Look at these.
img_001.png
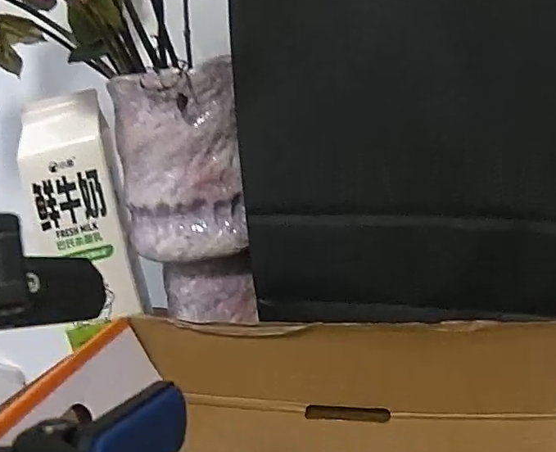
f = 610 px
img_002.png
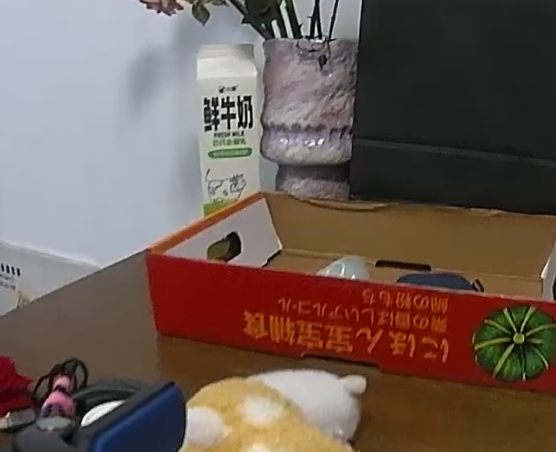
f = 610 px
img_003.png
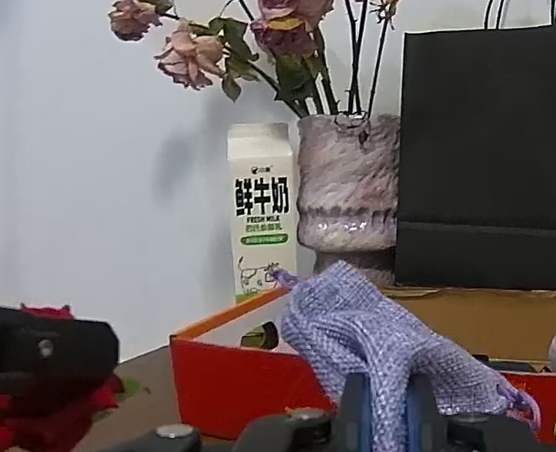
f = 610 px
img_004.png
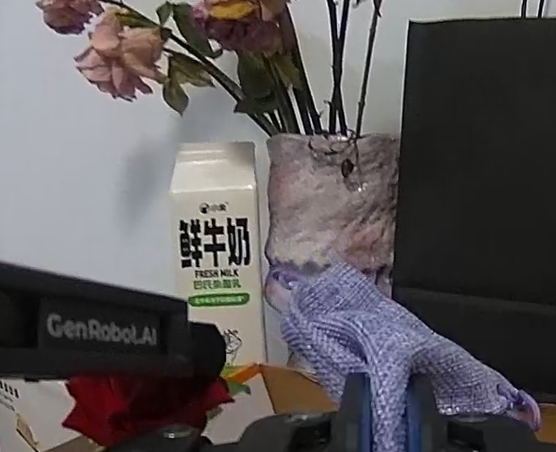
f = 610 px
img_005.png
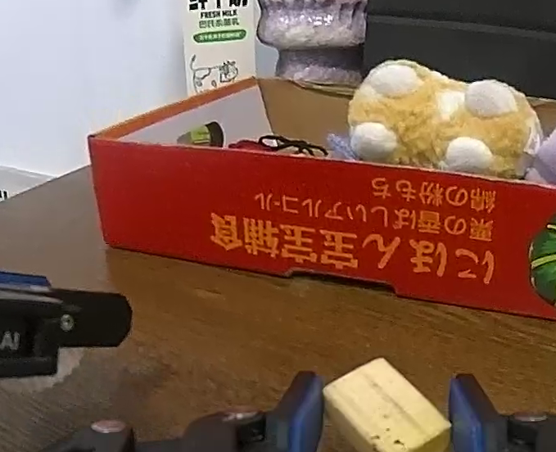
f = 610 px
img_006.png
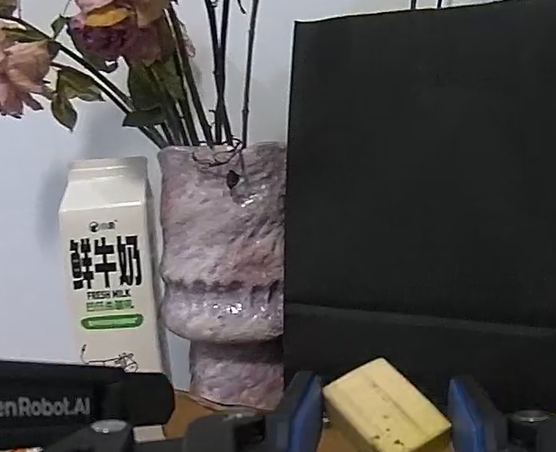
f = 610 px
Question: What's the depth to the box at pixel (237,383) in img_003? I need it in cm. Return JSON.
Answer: {"result_cm": 39.2}

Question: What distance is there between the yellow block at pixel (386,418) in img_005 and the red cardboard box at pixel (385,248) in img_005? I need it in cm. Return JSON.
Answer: {"result_cm": 16.6}

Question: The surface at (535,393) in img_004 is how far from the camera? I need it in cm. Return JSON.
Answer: {"result_cm": 38.3}

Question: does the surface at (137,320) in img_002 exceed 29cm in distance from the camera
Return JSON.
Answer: {"result": true}

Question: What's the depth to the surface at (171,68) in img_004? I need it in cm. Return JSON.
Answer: {"result_cm": 49.1}

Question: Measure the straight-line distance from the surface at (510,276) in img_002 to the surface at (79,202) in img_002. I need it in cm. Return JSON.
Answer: {"result_cm": 81.6}

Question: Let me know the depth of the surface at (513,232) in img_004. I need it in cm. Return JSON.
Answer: {"result_cm": 38.8}

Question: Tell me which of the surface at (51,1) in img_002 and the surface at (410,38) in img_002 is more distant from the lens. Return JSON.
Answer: {"result": "surface at (51,1) in img_002"}

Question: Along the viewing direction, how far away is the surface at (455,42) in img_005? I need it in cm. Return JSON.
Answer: {"result_cm": 49.5}

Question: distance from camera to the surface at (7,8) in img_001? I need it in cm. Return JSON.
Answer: {"result_cm": 48.5}

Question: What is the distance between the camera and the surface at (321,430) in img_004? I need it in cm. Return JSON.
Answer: {"result_cm": 9.7}

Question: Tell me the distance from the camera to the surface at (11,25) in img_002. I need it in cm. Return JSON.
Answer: {"result_cm": 111.9}

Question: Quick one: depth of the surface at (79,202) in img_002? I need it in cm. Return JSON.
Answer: {"result_cm": 111.4}

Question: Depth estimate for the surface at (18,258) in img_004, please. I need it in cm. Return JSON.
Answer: {"result_cm": 101.6}

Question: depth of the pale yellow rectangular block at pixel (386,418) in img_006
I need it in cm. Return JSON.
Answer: {"result_cm": 13.7}

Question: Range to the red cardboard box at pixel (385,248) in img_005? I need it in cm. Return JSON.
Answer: {"result_cm": 29.6}

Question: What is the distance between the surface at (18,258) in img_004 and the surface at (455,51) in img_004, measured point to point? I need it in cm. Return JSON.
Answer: {"result_cm": 86.6}

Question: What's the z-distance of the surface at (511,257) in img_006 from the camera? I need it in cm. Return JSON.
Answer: {"result_cm": 33.7}

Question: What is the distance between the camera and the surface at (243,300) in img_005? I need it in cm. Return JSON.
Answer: {"result_cm": 31.3}

